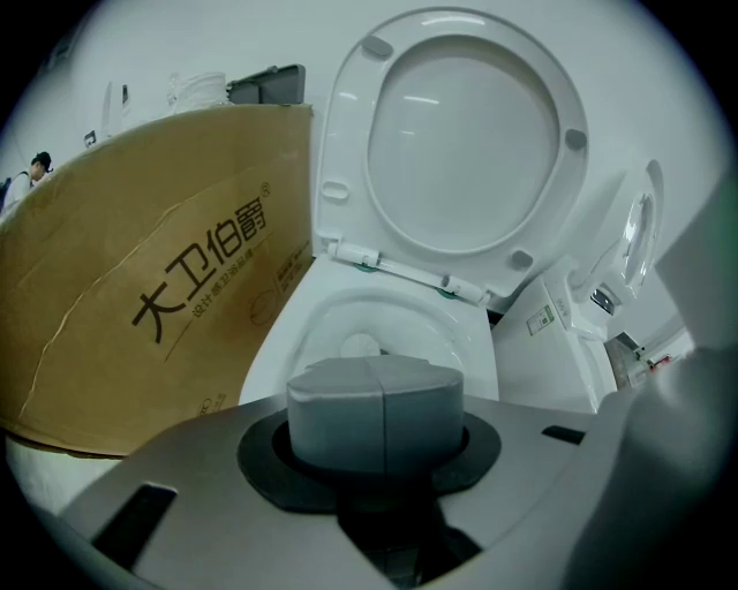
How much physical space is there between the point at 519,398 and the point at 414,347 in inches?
19.19

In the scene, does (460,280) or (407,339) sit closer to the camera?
(460,280)

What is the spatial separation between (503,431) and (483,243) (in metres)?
0.26

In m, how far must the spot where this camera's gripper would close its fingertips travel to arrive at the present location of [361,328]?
0.26

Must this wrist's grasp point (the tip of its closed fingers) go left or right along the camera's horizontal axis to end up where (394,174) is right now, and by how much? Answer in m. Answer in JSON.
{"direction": "right", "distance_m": 0.026}

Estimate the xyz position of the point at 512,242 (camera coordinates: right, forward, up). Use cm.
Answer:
(21.3, 21.0, 8.0)

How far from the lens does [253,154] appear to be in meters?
0.25

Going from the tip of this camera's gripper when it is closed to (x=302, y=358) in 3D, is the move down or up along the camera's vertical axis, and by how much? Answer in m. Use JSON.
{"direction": "down", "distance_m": 0.049}

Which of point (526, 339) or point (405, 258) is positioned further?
point (526, 339)

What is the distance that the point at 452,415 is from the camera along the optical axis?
0.06 metres

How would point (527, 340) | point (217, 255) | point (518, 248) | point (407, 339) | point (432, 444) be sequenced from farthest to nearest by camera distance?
point (527, 340)
point (407, 339)
point (217, 255)
point (518, 248)
point (432, 444)

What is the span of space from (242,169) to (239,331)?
0.37 meters

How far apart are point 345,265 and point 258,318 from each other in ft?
1.09

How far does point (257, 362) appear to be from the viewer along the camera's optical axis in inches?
7.44

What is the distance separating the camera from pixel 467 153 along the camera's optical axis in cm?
16.5

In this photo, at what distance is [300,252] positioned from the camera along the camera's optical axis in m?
0.60

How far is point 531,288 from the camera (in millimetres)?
516

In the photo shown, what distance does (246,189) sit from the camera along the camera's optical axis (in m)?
0.28

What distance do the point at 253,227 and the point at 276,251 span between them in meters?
0.12

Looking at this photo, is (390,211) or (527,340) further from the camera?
(527,340)

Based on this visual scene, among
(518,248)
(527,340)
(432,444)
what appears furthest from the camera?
(527,340)

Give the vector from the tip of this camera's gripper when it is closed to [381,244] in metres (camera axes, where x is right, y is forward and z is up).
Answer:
(0.012, 0.169, 0.138)

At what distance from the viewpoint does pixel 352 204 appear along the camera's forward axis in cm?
23.4

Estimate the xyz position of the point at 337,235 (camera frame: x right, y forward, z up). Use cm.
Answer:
(-5.2, 27.2, 9.9)

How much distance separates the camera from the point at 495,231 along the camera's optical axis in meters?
0.21

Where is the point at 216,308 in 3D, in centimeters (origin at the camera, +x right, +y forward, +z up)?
(-31.2, 28.9, -2.4)

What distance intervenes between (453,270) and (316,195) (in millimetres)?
249
